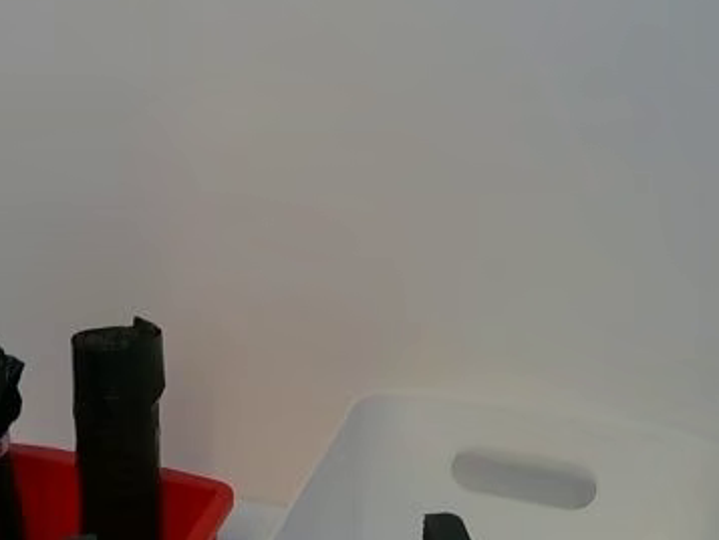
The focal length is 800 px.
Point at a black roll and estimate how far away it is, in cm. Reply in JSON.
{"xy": [119, 381], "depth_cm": 40.5}
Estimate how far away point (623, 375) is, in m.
0.456
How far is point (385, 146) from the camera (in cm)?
46.0
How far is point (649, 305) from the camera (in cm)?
44.0
